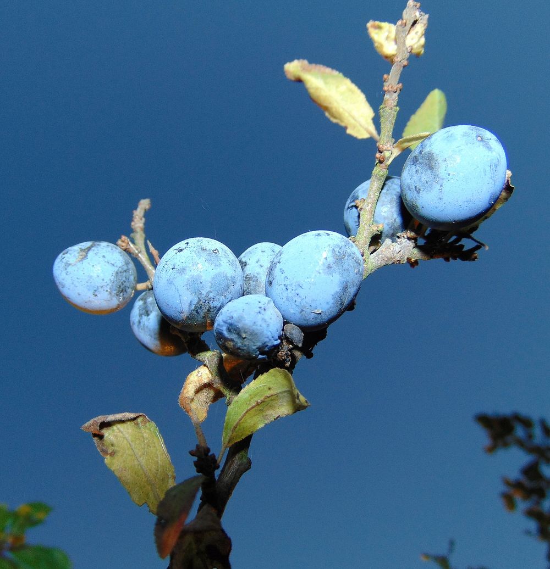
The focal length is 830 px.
how far away is the yellow leaf at pixel [335, 96] from the camera in this shot
A rough figure will do. 12 cm
how far away is the berry cluster from the camera in this shot
A rough figure will do. 11 cm
how far away is the small blue berry at pixel [249, 327] from the camera in this shot
A rough figure will do. 10 cm
how far away is the leaf at pixel [134, 455] from the camera in this shot
A rough figure will do. 11 cm
how far away is the round blue fruit at pixel [454, 177] from the camera in this shot
A rough figure will do. 11 cm
how far away is pixel [221, 378] from the camera in this shot
A rough figure will do. 12 cm
Along the viewing direction, how far away is pixel [144, 446]? A rough figure will do. 12 cm
